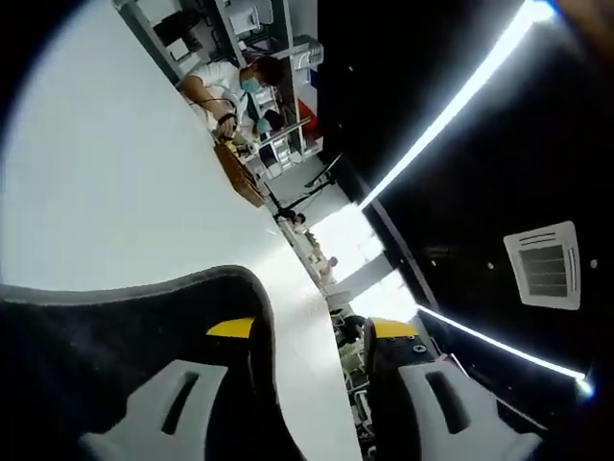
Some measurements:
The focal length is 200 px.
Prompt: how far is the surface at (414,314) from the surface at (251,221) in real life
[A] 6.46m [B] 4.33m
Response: A

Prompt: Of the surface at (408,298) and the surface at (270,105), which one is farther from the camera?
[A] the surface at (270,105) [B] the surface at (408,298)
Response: B

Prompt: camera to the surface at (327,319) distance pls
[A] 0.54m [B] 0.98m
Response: B

